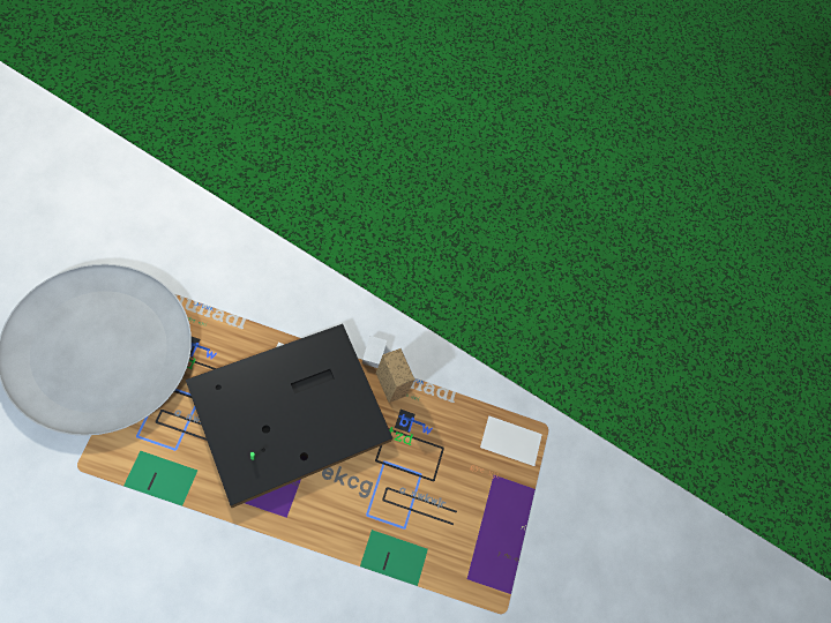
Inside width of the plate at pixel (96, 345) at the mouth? 8 inches
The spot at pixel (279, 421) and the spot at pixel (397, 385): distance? 6 inches
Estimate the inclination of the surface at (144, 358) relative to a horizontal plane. 0 deg
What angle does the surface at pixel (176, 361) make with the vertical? 68 deg
